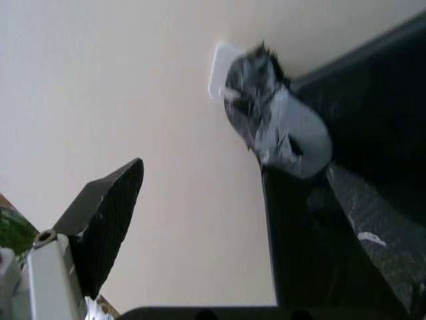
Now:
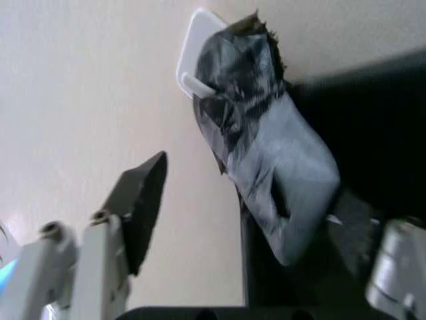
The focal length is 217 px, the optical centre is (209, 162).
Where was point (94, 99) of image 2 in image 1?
[145, 130]
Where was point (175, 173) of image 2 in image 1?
[215, 167]
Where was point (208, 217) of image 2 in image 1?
[244, 193]
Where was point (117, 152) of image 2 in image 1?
[167, 165]
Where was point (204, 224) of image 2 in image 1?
[241, 199]
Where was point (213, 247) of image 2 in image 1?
[251, 214]
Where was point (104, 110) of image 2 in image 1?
[154, 136]
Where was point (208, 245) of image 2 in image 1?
[247, 214]
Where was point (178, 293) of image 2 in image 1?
[226, 263]
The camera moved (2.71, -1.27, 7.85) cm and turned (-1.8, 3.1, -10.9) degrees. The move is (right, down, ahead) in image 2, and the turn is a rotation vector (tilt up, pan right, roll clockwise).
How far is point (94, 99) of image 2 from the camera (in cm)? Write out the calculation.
Match in image 1: (145, 130)
Lens distortion: small, but non-square pixels can throw off triangulation
Depth ~ 25.4 cm
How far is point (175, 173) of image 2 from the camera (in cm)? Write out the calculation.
Match in image 1: (215, 167)
Lens distortion: small
With the camera's turn undone = (215, 167) rotated by (1.8, -3.1, 10.9) degrees = (203, 160)
Shift in x = 203 - 175 = 28 px
Pixels from centre = 203 - 209 = -6 px
Depth = (focal length * move right - pixels from centre * move ahead) / shift = (217 * 2.71 - (-6) * 7.85) / 28 = (588.07 - (-47.1)) / 28 = 635.17 / 28 = 22.7 cm
